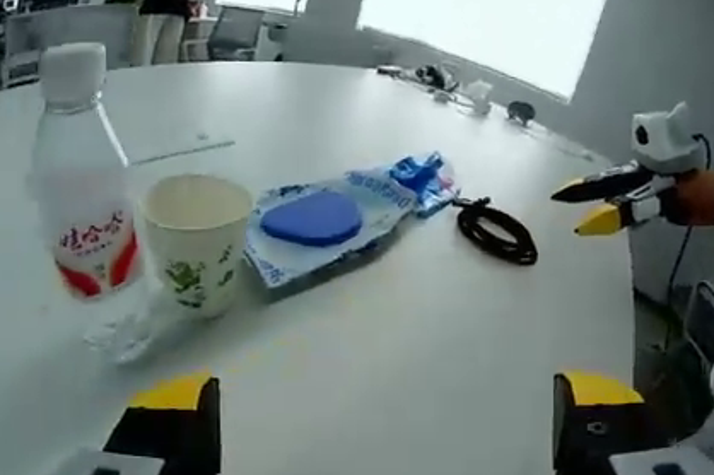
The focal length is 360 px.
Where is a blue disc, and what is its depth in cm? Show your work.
Pixel: (325, 217)
Edge pixels: (262, 218), (361, 218)
Apparent size = 361 − 262 = 99 px
Physical size ≈ 9.6 cm
Distance = focal length × physical size / apparent size = 360 × 9.6 / 99 = 34.9 cm
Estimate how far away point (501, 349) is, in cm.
27.7
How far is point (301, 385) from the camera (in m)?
0.203
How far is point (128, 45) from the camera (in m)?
1.067
